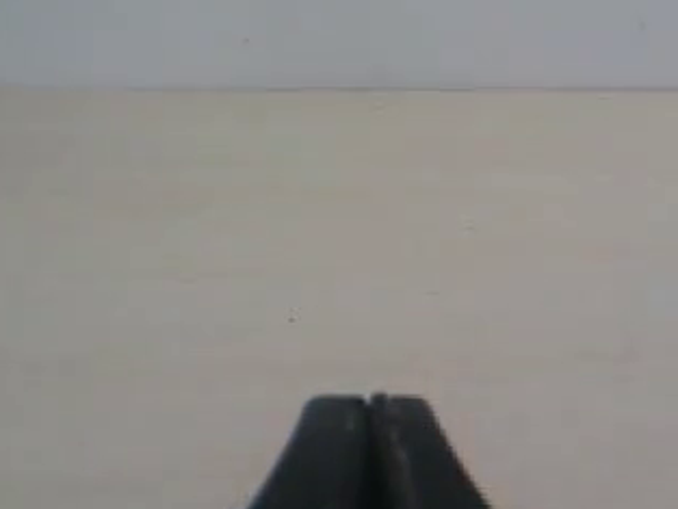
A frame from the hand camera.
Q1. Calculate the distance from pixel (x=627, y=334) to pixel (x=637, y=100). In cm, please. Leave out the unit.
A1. 24.6

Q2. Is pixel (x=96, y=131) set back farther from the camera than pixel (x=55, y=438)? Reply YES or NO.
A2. YES.

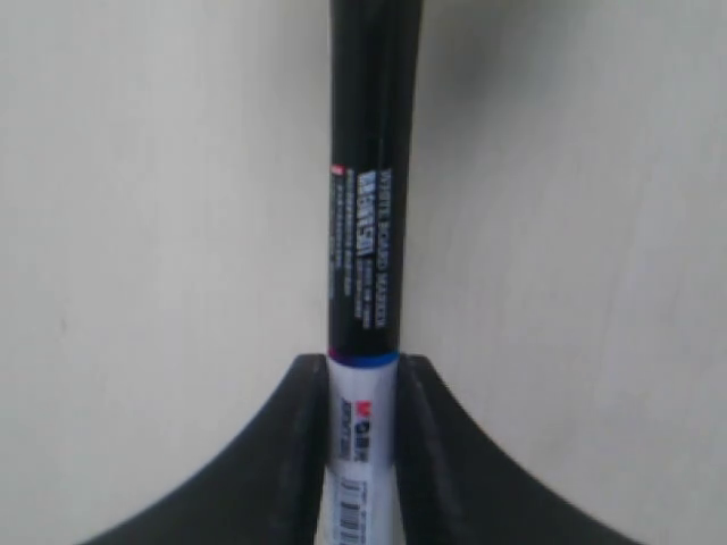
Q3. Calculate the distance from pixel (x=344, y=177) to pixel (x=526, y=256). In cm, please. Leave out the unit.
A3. 4.7

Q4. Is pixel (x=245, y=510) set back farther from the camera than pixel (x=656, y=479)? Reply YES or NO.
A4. NO.

